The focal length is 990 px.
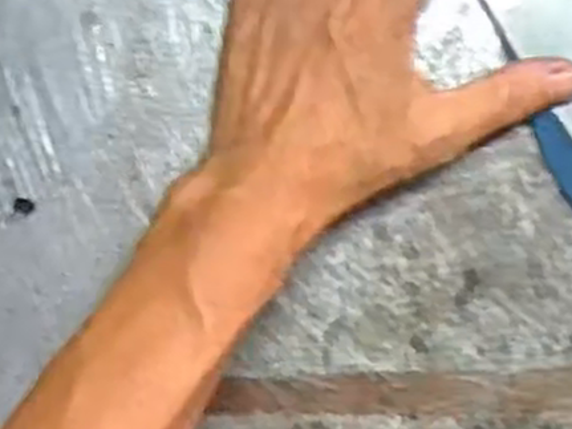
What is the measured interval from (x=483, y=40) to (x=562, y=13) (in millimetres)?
31

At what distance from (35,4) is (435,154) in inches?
7.20

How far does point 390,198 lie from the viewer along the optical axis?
0.40 meters

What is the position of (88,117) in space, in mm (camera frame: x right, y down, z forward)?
(-83, -41, 416)

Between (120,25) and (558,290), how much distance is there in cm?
20.7

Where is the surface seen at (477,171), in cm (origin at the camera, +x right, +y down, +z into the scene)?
(7.6, -1.7, 39.1)

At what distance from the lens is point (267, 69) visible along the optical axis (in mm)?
365

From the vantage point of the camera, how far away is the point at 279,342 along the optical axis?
404mm

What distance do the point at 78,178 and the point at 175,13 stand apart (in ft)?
0.26

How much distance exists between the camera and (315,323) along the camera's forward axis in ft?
1.32

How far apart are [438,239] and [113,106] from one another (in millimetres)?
145

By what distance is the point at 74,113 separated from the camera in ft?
1.37

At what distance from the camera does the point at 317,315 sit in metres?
0.40

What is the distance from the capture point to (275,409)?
15.91 inches

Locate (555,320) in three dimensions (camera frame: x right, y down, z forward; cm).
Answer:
(10.5, 4.1, 38.5)

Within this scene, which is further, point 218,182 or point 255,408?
point 255,408

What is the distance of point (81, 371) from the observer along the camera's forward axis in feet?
1.08

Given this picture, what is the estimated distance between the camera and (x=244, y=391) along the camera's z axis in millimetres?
405

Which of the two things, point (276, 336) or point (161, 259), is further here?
point (276, 336)

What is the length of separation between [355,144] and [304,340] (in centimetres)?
9.3
